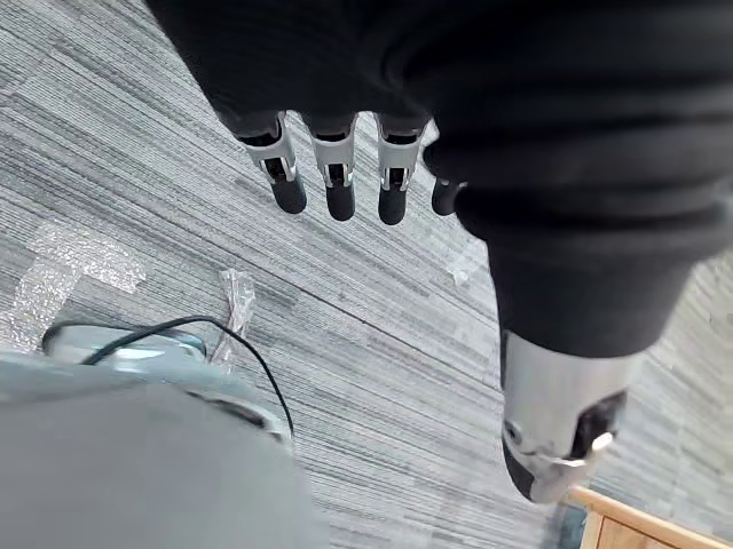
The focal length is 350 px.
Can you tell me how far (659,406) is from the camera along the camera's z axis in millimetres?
1142

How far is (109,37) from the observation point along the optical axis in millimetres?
523

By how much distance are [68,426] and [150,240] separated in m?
0.488

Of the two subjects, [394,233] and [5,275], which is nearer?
[5,275]

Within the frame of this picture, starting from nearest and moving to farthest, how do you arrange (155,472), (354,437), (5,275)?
(155,472) → (5,275) → (354,437)

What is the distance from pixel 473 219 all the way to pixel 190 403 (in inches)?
7.16

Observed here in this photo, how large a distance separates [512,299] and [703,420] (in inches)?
69.73

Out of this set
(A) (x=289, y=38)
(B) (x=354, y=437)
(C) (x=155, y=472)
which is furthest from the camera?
(B) (x=354, y=437)

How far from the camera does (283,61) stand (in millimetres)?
66

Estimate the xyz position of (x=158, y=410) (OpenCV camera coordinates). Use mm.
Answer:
(-100, 57, 159)

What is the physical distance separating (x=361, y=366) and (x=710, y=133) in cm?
67.0

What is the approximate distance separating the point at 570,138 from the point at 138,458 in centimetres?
16.6

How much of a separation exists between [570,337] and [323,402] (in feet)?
2.076

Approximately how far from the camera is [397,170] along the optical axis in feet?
0.549

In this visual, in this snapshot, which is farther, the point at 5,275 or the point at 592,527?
the point at 592,527

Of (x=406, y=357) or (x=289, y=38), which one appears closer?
(x=289, y=38)

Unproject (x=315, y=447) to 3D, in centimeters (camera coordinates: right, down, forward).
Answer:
(-11.0, 29.7, 63.3)

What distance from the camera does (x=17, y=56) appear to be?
0.473 metres

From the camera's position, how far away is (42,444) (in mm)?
114

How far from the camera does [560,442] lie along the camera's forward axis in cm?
7.6

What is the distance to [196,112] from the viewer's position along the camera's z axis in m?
0.568

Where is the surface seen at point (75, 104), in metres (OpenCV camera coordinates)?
(-0.439, -0.264, 0.501)

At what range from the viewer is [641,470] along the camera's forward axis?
1077 mm
